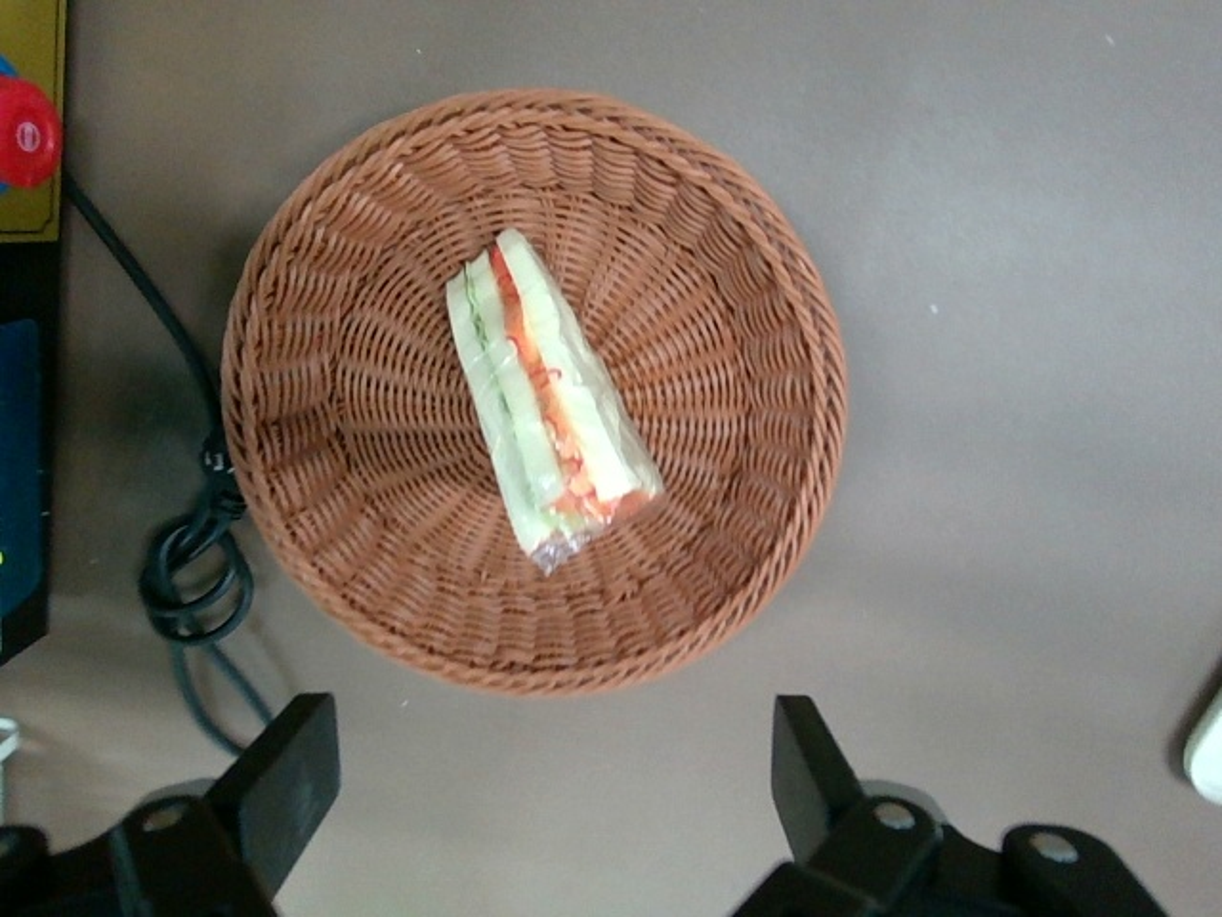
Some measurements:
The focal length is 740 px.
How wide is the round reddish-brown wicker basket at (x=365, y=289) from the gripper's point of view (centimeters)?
About 29.0 centimeters.

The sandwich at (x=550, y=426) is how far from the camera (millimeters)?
About 290 millimeters.

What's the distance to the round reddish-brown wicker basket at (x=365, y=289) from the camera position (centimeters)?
About 37.1 centimeters.

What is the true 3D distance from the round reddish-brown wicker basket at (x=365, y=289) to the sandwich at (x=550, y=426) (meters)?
About 0.148 meters.

